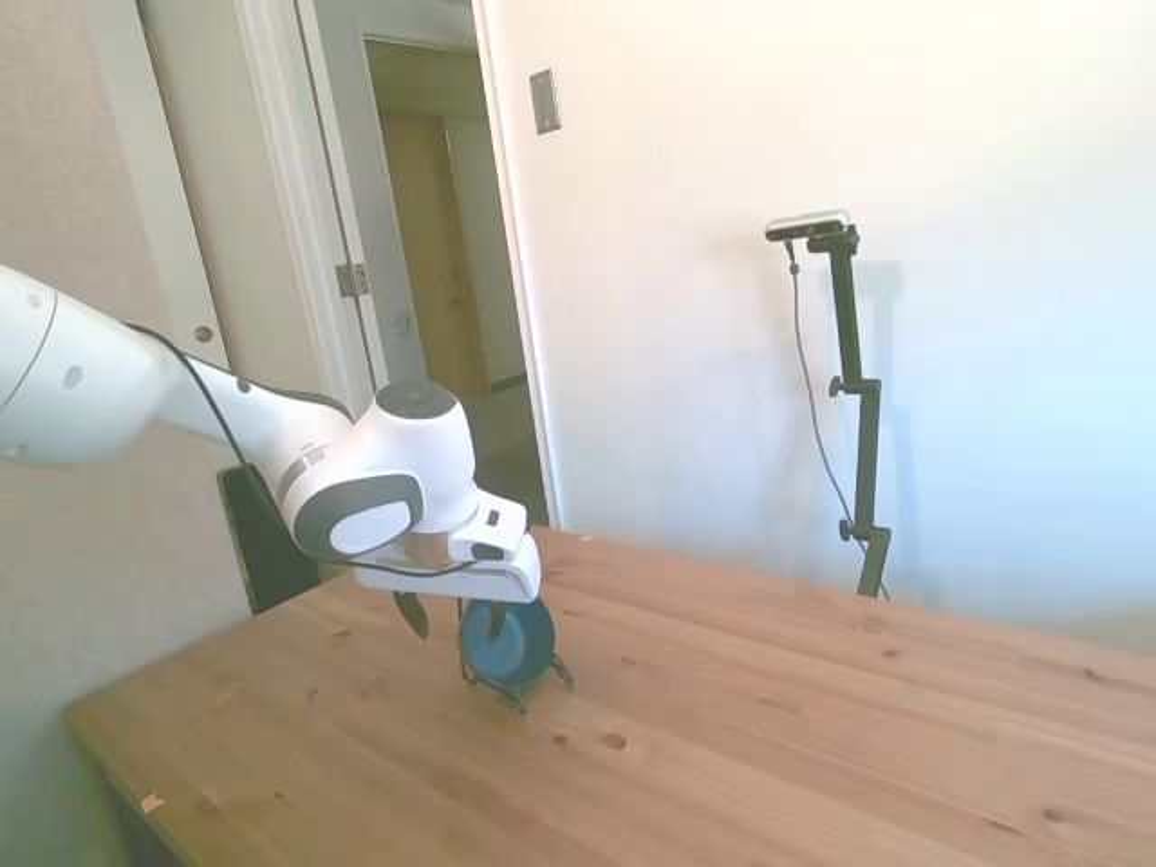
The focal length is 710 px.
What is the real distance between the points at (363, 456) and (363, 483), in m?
0.02
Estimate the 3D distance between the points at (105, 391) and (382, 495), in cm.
21.6
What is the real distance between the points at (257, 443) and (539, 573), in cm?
30.5
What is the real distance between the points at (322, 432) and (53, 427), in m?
0.23
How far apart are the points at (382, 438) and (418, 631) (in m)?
0.32
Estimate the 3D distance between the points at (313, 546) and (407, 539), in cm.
10.7
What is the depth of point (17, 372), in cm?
40.1
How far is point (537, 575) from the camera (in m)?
0.74
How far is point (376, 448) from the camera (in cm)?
59.9
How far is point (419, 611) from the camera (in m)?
0.81
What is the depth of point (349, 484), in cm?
58.7
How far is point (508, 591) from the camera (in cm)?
74.8
